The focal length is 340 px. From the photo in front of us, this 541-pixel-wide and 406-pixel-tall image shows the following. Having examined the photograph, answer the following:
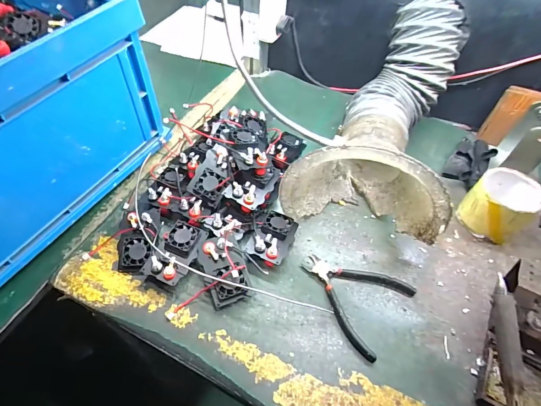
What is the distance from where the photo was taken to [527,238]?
55.2cm

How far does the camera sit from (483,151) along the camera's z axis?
0.598 metres

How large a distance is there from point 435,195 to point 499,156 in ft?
0.862

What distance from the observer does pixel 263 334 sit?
432 millimetres

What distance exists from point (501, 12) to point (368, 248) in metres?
0.390

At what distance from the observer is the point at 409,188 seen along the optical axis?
0.508 meters

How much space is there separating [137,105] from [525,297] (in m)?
0.561

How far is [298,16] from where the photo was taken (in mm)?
674

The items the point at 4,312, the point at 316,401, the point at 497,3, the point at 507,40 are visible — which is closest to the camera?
the point at 316,401

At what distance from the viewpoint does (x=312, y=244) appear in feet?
1.688

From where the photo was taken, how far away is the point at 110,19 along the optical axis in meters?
0.416

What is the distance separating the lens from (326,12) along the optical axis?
650 mm

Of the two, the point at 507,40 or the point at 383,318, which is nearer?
the point at 383,318

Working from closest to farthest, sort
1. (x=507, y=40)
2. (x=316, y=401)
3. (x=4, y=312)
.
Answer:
(x=316, y=401)
(x=4, y=312)
(x=507, y=40)

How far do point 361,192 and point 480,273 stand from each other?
0.200 m

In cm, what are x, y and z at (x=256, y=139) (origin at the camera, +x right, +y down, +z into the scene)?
(-2.2, -9.9, 54.4)

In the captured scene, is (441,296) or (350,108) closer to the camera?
(441,296)

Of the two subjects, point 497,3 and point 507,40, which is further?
point 507,40

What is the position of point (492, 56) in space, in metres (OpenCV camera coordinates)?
(0.366, -0.242, 0.595)

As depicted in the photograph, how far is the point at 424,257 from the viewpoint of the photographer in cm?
51.3

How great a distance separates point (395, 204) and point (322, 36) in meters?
0.381

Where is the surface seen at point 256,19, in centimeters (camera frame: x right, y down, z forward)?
(-2.8, -35.3, 66.8)

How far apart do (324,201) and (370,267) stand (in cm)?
12.5
